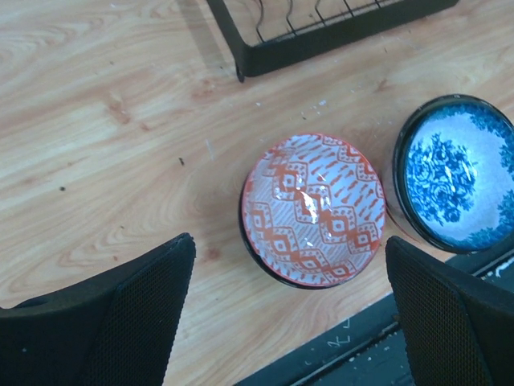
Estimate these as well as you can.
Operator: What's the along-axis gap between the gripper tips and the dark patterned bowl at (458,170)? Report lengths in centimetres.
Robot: 14.8
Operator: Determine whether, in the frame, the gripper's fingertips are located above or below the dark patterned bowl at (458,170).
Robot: Below.
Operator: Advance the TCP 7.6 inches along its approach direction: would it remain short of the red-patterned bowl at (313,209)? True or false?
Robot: False.
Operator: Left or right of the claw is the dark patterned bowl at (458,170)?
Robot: right
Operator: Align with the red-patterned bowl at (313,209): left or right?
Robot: right
